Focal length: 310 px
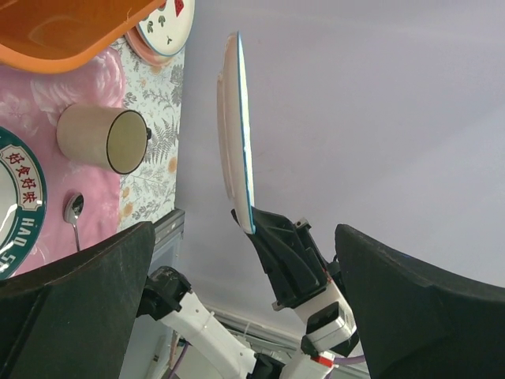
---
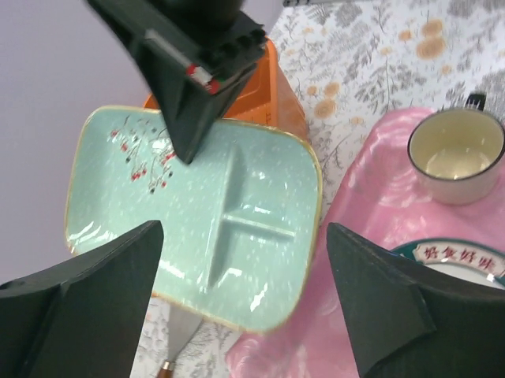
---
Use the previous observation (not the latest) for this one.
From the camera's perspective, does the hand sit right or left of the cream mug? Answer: right
